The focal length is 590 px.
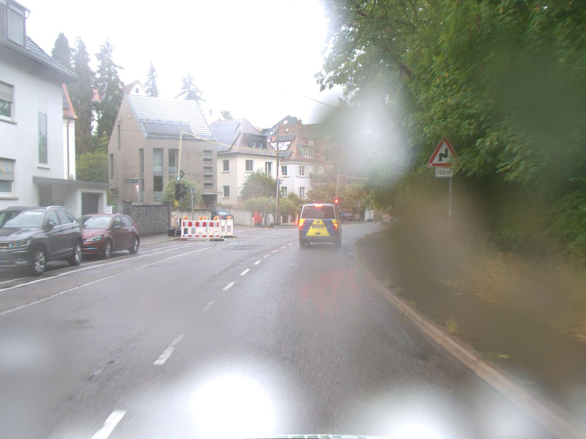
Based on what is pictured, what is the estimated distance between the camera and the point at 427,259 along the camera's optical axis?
1577 centimetres

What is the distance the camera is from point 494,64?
11093 mm

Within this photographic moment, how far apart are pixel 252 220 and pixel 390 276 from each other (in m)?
43.7

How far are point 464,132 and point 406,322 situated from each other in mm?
4930

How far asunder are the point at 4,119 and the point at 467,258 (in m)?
19.3

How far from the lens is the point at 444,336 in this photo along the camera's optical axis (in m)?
7.26

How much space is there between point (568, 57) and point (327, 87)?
44.9 ft

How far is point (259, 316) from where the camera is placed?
354 inches

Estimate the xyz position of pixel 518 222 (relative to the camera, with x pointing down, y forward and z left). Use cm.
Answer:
(8, 1464, -556)

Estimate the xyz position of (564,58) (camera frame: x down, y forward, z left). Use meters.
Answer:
(-2.59, 9.99, -4.57)

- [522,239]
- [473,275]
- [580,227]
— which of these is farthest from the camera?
[522,239]

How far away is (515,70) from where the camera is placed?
36.9 ft

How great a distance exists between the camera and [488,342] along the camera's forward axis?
671 centimetres

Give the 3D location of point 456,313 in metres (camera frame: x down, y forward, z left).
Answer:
(1.31, 8.65, -2.38)

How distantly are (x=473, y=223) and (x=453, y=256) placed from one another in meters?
3.65

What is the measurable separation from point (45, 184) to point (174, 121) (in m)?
36.0

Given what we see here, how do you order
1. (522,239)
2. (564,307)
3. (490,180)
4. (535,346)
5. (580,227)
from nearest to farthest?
(535,346) → (564,307) → (580,227) → (522,239) → (490,180)

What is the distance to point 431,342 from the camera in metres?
7.30

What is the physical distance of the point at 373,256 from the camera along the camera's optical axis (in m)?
19.7

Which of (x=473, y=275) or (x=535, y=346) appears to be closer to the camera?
(x=535, y=346)

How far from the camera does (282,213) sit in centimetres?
6309

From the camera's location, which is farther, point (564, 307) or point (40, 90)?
point (40, 90)

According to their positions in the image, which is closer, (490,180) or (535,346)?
(535,346)
